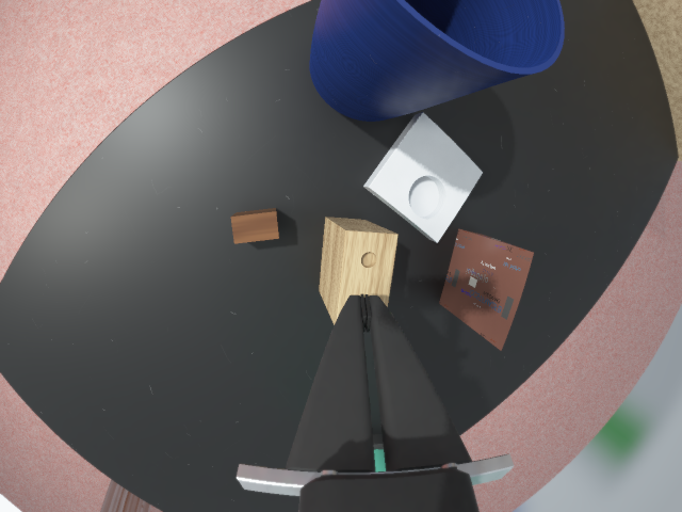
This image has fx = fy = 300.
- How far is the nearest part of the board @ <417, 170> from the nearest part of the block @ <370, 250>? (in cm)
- about 2.2 centimeters
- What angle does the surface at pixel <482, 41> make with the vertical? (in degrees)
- about 1°
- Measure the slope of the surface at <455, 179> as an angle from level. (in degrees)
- about 0°
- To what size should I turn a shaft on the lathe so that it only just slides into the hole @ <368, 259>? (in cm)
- about 1.0 centimeters
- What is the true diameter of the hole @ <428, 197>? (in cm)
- about 3.8 centimeters
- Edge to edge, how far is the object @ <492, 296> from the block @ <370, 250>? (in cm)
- about 9.3 centimeters
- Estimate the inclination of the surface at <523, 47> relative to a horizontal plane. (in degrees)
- about 90°
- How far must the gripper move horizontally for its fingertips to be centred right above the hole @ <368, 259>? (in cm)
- about 2.1 centimeters
